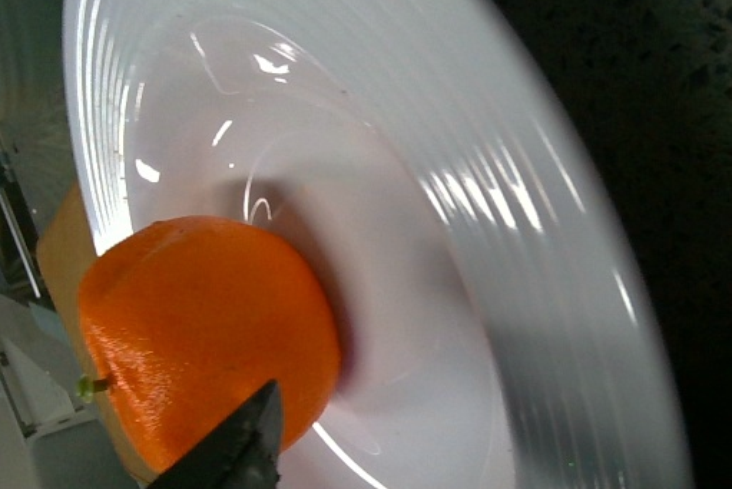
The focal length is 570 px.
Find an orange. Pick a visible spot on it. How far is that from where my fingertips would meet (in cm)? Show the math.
Where the fingertips would meet: pixel (456, 394), depth ≈ 10.0 cm
Orange: pixel (202, 309), depth ≈ 13.3 cm
Ahead = object depth − fingertip depth = 13.3 − 10.0 = 3.3 cm
Right of the fingertips ≈ -5.7 cm
Down from the fingertips ≈ -1.3 cm
Straight-line distance = √(ahead² + right² + down²) = √(3.3² + (-5.7)² + (-1.3)²) = 6.7 cm
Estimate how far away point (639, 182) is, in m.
0.089
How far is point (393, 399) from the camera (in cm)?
15.1
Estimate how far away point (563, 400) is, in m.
0.074
